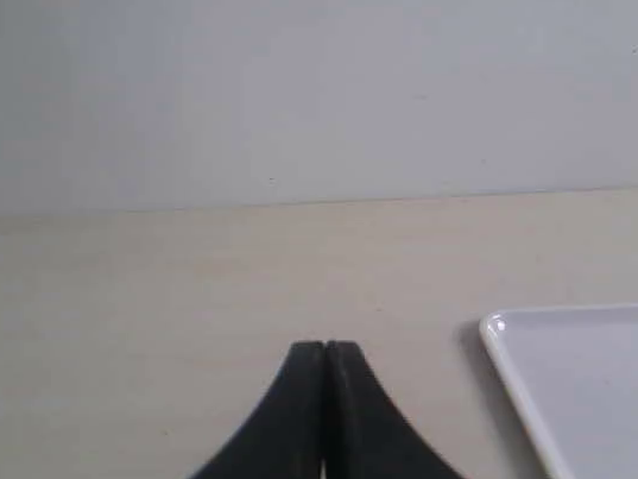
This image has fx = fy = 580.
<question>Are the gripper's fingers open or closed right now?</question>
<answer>Closed</answer>
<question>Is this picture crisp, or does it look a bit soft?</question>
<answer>A bit soft</answer>
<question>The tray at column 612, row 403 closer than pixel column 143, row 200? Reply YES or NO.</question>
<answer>YES</answer>
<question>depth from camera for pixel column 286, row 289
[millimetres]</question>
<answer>528mm</answer>
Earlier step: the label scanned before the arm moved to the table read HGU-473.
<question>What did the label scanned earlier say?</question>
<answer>The label scanned earlier read HGU-473.</answer>
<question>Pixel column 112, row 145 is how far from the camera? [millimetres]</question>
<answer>643mm</answer>
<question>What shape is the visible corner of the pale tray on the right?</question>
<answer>Rounded</answer>
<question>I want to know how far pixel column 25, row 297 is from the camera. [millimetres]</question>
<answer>527mm</answer>
